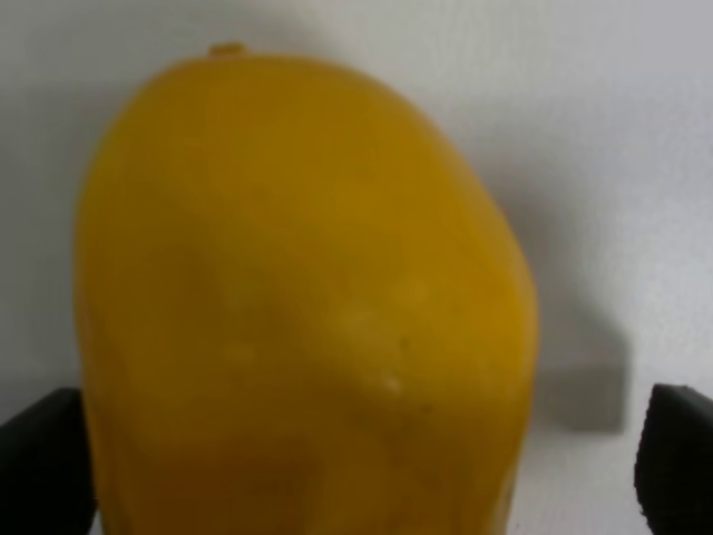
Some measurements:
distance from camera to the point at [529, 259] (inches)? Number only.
5.0

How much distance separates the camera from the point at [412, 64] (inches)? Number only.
4.6

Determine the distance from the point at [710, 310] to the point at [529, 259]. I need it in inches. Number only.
1.4

